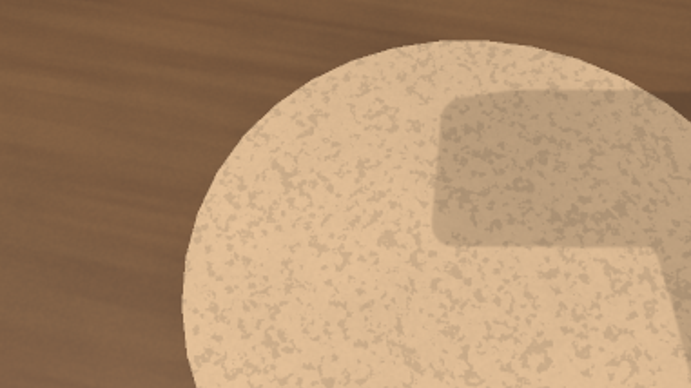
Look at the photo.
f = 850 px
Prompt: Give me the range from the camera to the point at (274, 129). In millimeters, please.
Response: 153 millimeters

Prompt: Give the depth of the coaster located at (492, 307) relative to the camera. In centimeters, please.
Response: 13.8 centimeters

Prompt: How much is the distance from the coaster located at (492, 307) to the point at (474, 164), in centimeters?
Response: 2.6 centimeters

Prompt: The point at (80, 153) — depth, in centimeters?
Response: 15.4 centimeters

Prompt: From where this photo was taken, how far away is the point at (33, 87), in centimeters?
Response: 16.1 centimeters

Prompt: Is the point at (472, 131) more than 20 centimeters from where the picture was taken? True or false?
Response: false

